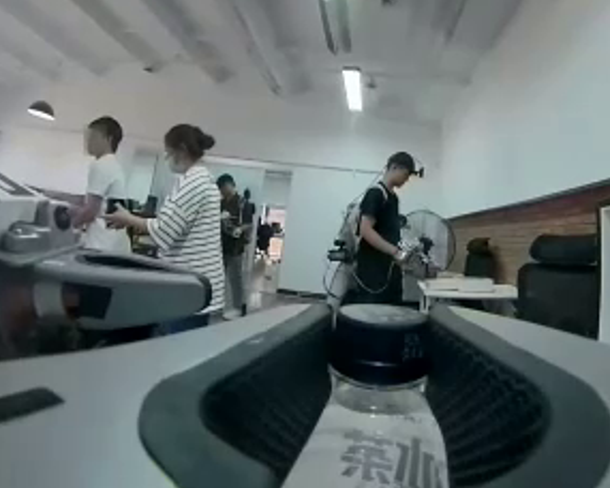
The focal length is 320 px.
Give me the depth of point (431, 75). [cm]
Roughly 355.6 cm from the viewpoint.
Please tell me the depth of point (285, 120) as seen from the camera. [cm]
Maybe 542.7 cm.
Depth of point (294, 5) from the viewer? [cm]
Maybe 312.7 cm.
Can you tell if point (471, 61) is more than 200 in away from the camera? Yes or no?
no
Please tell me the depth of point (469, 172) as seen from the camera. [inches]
135.0 in or so.
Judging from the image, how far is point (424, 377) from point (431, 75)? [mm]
roughly 4380 mm
